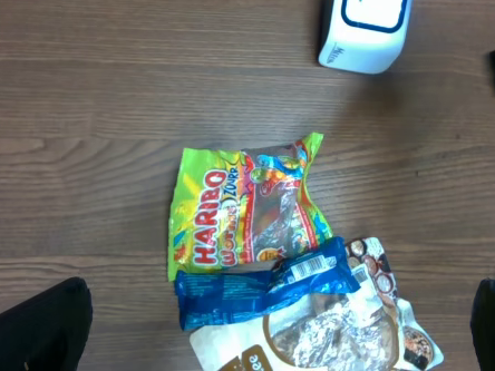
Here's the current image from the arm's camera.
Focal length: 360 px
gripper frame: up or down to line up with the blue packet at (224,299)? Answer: down
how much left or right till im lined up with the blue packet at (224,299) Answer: left by 2.0 in
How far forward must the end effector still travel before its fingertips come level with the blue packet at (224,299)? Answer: approx. 7.7 in
